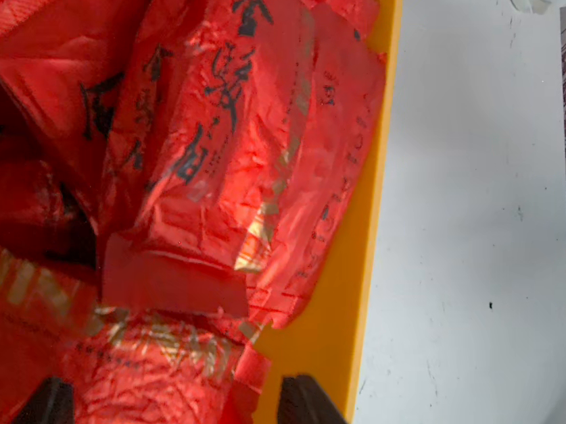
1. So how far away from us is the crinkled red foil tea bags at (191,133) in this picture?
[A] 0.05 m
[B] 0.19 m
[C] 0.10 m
[C]
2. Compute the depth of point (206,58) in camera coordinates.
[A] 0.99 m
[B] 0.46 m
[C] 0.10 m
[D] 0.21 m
[C]
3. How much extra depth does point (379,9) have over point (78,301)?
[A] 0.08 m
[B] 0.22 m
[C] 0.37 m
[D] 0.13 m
[A]
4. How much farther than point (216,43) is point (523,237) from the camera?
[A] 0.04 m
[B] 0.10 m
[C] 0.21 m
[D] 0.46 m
[D]
